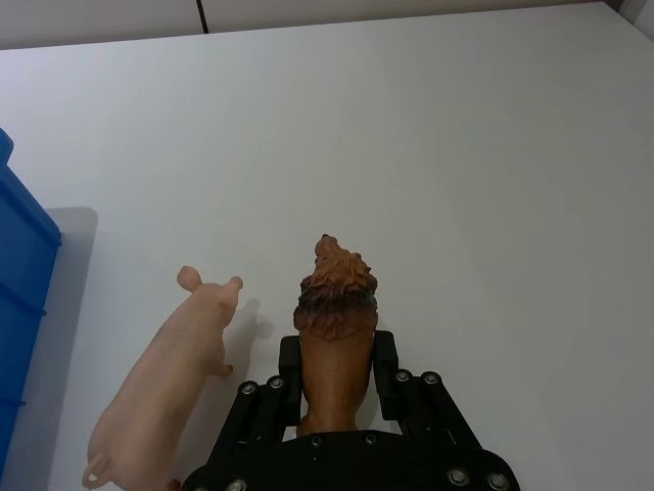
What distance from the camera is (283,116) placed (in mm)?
324

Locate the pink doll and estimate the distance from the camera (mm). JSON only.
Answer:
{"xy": [168, 376], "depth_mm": 150}

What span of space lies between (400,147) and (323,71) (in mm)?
118

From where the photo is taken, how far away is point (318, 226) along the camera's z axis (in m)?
0.257

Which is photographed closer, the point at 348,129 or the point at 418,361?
the point at 418,361

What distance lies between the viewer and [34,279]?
214 mm

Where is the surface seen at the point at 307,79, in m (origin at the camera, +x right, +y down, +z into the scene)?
(-0.016, -0.147, 0.354)

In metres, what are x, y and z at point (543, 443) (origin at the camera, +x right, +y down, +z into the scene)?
(0.100, 0.091, 0.183)

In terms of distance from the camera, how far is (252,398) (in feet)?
0.461

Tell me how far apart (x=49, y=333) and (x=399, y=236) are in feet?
0.668

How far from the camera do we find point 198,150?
0.981ft

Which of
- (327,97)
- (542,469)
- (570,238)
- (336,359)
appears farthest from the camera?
(327,97)

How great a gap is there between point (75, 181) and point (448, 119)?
0.928 feet

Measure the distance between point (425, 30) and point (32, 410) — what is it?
0.438 meters

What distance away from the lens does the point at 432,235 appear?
0.252m

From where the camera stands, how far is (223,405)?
0.190 m

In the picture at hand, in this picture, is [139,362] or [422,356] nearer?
[139,362]

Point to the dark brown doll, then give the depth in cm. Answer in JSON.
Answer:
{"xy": [335, 306], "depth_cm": 15.4}

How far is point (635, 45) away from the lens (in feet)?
1.272
